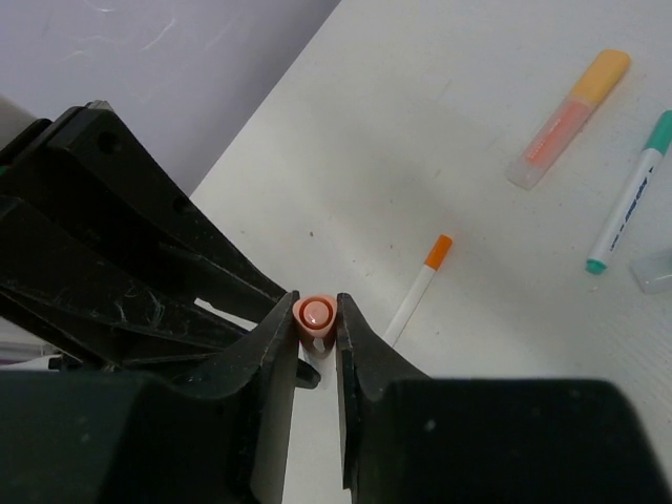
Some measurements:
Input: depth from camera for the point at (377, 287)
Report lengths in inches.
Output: 15.3 inches.
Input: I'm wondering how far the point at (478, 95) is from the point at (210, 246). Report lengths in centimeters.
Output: 32.5 centimeters.
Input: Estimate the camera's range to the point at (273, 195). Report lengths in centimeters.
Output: 52.2 centimeters.
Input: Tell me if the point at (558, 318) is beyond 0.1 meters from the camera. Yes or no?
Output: Yes.
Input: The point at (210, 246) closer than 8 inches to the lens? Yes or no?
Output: Yes.
